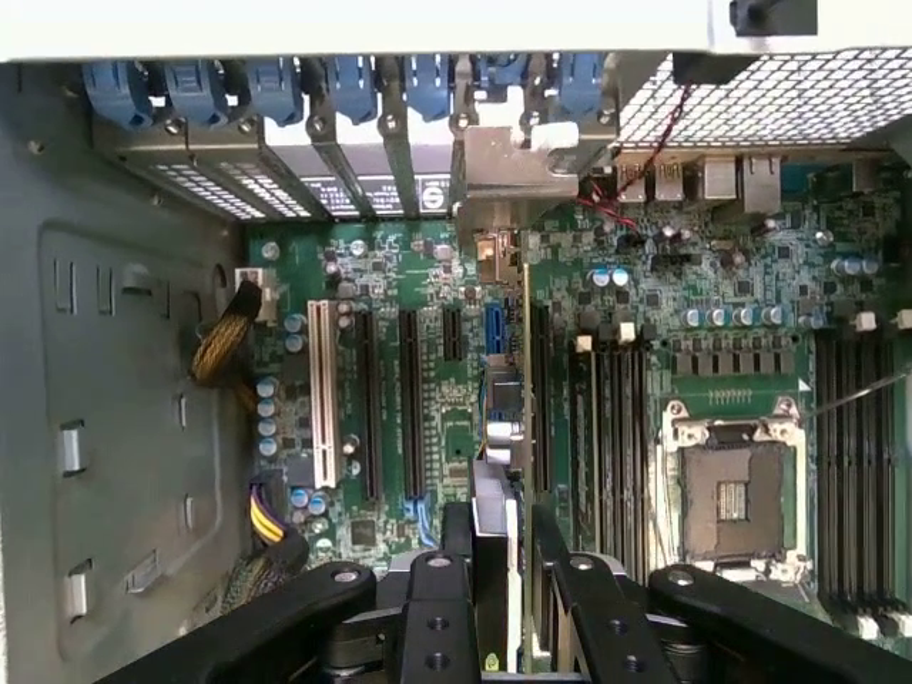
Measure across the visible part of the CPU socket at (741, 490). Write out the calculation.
Actual size: about 7.7 cm
Edge pixels: (653, 493), (806, 488)
Size in pixels = sqrt((806 - 653)^2 + (493 - 488)^2) = 153 px
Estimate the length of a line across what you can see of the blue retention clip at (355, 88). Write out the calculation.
Actual size: about 1.1 cm
Edge pixels: (331, 92), (373, 86)
Size in pixels = sqrt((373 - 331)^2 + (92 - 86)^2) = 42 px
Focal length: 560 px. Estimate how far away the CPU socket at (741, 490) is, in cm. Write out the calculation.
Depth = focal length * actual size / size in pixels = 560 * 7.7 / 153 = 28.2 cm
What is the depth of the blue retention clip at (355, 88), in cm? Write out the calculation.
Depth = focal length * actual size / size in pixels = 560 * 1.1 / 42 = 14.7 cm
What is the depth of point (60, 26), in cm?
11.3
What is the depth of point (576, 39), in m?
0.118
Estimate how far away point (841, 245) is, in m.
0.276
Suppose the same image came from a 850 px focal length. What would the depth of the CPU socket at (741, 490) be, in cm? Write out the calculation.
Depth = focal length * actual size / size in pixels = 850 * 7.7 / 153 = 42.8 cm
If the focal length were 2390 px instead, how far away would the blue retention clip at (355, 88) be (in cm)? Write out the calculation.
Depth = focal length * actual size / size in pixels = 2390 * 1.1 / 42 = 62.6 cm
